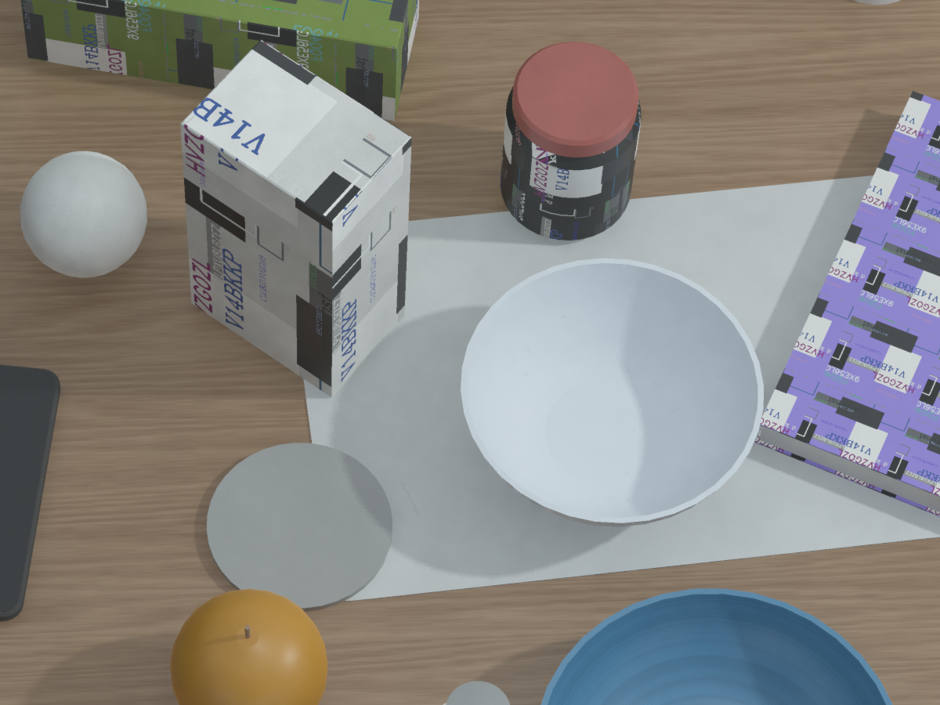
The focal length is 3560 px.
### I'd like the distance from the camera to the box @ [296, 216]. I need it in metres. Just the number.
1.73

### Compute the depth of the coaster @ [300, 525] in camera coordinates. I need it in metres. Just the number.
1.82

### Could you estimate how far the spot at pixel [393, 449] is from the camera in metres? Just the number.
1.85

### What is the depth value of the jar @ [570, 141] in metres? Just the number.
1.84

### Tell me if the ball @ [83, 214] is beyond 3 metres from the camera. Reply YES or NO.
NO

### The spot at pixel [831, 274] — depth in metres? Just the number.
1.89

### Say how far the jar @ [570, 141] is from the ball @ [83, 214]. I need it in metres. Just the number.
0.26

